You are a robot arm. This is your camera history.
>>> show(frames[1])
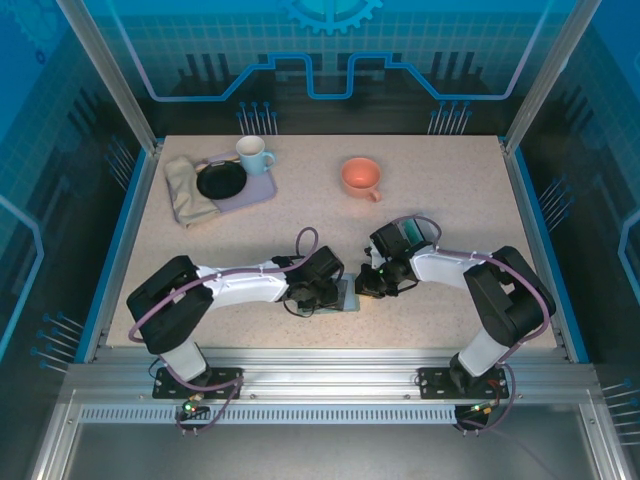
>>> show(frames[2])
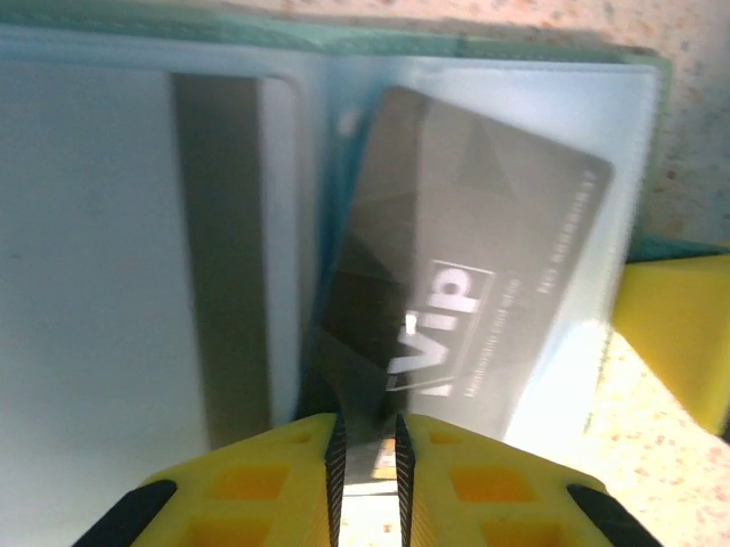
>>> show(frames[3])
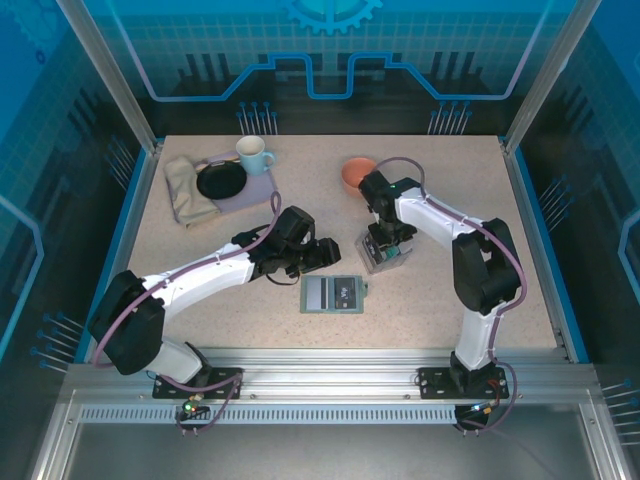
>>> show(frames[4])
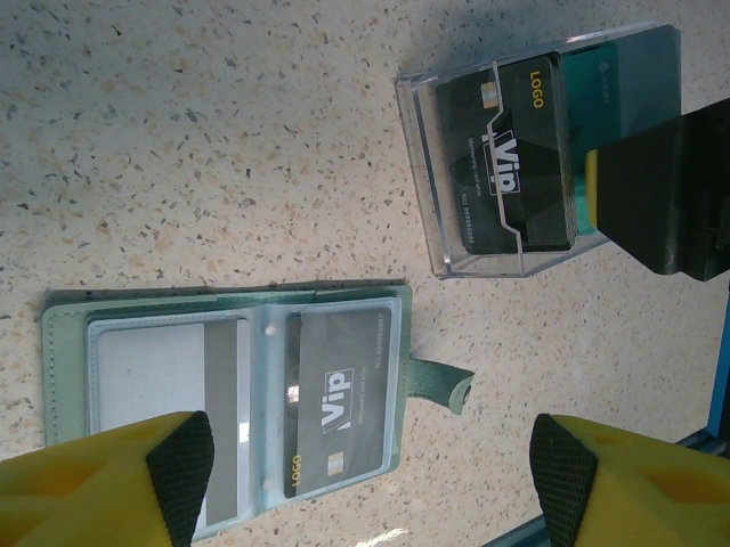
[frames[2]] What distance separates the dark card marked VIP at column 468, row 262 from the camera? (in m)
The depth is 0.088 m.
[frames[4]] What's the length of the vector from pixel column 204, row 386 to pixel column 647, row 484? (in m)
It's about 0.151 m.
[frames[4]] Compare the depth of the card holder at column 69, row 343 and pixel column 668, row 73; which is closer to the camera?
It looks like the card holder at column 69, row 343 is nearer.
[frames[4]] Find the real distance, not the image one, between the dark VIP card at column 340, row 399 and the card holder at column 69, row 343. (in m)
Approximately 0.112 m.
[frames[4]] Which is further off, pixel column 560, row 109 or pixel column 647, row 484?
The more distant is pixel column 560, row 109.
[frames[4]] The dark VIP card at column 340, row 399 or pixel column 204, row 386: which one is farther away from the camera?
That would be the dark VIP card at column 340, row 399.
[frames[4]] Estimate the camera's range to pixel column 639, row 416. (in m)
0.415 m from the camera.
